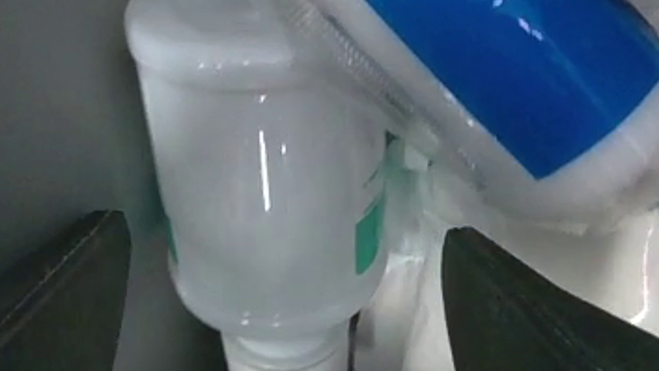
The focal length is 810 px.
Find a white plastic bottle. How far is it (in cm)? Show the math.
Location: (267, 142)
Endpoints: (165, 202), (381, 161)
Span in the image = √((381 - 165)² + (202 - 161)²) = 220 px
Physical span ≈ 4.0 cm
Depth = focal length × physical span / span in the image = 810 × 4.0 / 220 = 14.7 cm
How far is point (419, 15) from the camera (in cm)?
10.6
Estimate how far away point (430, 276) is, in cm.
16.8
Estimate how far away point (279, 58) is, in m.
0.124
